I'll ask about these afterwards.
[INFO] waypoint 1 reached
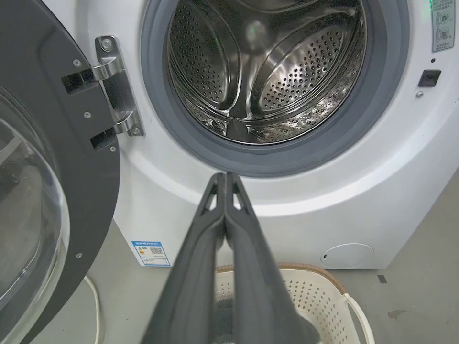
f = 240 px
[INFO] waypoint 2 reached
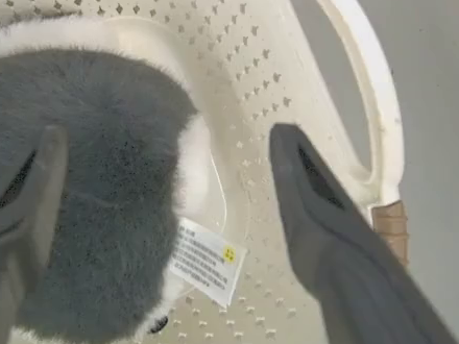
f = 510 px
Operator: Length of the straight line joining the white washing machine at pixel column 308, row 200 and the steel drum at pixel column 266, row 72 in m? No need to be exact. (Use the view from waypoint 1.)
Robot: 0.24 meters
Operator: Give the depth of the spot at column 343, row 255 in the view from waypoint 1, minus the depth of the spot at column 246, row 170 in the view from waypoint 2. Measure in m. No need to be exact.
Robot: 0.21 meters
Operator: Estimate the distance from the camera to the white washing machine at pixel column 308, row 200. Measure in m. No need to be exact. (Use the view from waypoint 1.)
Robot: 0.44 meters
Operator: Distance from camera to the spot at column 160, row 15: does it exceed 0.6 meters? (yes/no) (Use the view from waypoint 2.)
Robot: no
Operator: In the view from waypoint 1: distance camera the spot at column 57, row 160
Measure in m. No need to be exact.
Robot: 0.26 meters
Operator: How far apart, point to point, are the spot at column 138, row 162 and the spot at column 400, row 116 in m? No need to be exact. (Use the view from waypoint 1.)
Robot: 0.41 meters
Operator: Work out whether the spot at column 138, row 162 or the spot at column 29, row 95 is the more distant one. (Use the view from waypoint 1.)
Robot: the spot at column 138, row 162
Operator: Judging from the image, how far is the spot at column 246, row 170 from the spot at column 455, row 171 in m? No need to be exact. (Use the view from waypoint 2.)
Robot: 0.17 meters
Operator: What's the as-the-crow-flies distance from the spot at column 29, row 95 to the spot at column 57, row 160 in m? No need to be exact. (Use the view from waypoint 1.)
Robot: 0.07 meters
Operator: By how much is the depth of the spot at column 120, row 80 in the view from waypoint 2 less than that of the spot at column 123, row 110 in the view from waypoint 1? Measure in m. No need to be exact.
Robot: 0.12 meters
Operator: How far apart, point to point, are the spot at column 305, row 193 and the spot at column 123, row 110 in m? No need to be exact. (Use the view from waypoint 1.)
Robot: 0.33 meters
